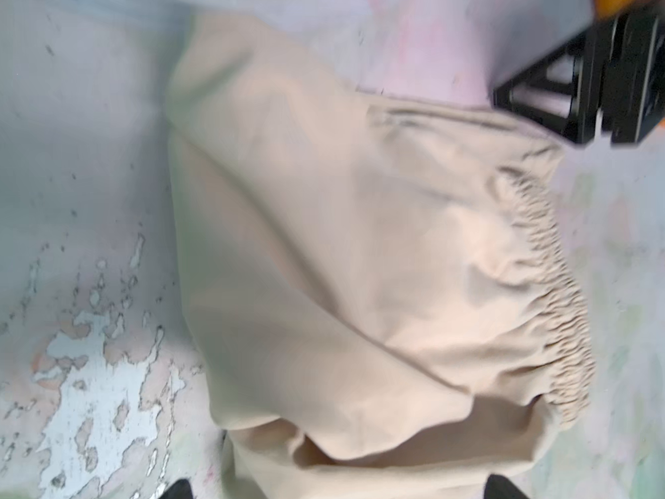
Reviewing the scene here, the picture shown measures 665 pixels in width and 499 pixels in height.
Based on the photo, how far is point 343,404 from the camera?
141 millimetres

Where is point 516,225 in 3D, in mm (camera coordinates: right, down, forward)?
(117, -13, 216)

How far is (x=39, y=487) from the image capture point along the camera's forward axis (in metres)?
0.14

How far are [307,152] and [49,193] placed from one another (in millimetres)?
119

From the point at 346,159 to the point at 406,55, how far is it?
11.1 cm

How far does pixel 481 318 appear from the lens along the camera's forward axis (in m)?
0.19

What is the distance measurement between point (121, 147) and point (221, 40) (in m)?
0.07

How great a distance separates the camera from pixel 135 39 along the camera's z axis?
0.605ft

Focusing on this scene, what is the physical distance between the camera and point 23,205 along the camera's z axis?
15.6 cm

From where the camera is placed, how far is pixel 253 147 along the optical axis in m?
0.17

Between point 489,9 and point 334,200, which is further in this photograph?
point 489,9

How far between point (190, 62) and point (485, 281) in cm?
18.9

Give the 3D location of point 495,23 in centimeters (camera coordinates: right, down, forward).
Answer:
(13.3, -16.8, 29.6)

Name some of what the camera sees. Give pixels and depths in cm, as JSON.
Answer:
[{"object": "beige cloth", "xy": [364, 280], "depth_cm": 17.2}]

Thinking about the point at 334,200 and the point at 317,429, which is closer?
the point at 317,429

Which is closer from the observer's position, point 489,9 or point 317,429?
point 317,429

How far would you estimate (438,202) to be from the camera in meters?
0.19

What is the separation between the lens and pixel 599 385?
0.31m
